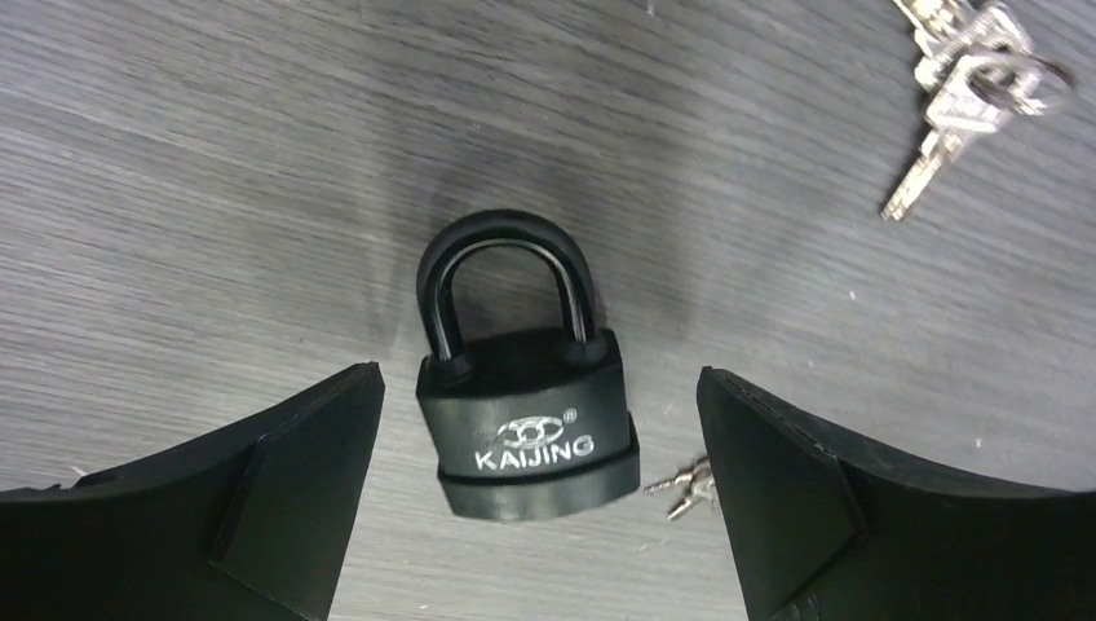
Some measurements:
Of the black padlock and the key @ (960, 115), how many sit further left in the photo than the key @ (960, 115): none or one?
1) one 2) none
Answer: 1)
Someone meant to say 'the right one' of the black padlock and the key @ (960, 115), as the camera sees them, but said 'the left one' by mistake. Which did they intend, the key @ (960, 115) or the black padlock?
1) the black padlock 2) the key
Answer: 2)
Turn the image upside down: which of the black padlock or the key @ (960, 115) would now appear higher?
1) the key 2) the black padlock
Answer: 2)
If the photo were a map with north at the top, would the black padlock be south of the key @ (960, 115)?
1) no 2) yes
Answer: 2)
